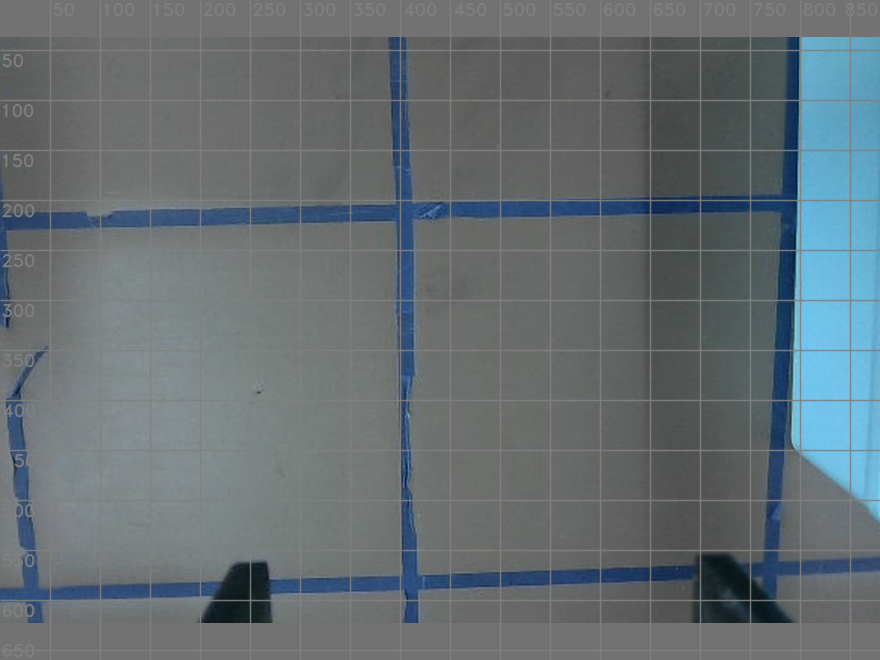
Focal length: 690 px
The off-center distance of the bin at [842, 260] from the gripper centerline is 21.6 cm right.
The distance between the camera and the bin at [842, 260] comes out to 38.0 cm.
